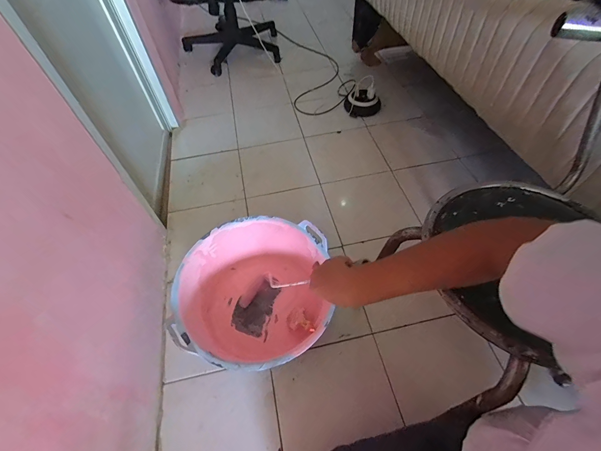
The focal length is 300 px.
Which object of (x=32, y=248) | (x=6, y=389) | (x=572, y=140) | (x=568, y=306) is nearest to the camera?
(x=568, y=306)

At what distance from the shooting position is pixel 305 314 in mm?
820

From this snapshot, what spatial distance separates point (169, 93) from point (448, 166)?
4.474 ft

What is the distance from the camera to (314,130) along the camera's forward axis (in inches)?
57.51

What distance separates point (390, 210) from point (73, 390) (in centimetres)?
106.8

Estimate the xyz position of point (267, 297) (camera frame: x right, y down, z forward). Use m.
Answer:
(-0.104, 0.228, 0.943)

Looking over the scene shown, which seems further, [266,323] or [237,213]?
[237,213]

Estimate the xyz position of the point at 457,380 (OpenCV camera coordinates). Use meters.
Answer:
(0.409, 0.403, 0.782)

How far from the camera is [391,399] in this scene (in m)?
0.795

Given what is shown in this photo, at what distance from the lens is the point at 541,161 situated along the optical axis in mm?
769

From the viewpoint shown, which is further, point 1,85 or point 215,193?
point 215,193

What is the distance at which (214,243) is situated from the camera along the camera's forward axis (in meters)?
0.882

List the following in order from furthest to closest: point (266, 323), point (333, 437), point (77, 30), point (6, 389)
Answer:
point (77, 30) → point (266, 323) → point (333, 437) → point (6, 389)

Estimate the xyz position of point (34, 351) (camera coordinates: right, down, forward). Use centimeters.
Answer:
(-39.3, 18.5, 44.3)

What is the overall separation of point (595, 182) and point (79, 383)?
104.8 centimetres

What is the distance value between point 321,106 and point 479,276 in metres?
1.360

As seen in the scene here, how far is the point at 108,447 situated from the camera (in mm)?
568

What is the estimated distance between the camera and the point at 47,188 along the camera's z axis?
21.36 inches

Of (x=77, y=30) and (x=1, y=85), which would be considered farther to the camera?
(x=77, y=30)

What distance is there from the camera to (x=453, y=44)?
2.765ft

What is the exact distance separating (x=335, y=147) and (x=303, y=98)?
367 mm

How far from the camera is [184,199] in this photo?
123.7 centimetres

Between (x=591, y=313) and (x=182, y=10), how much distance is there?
2.757 meters
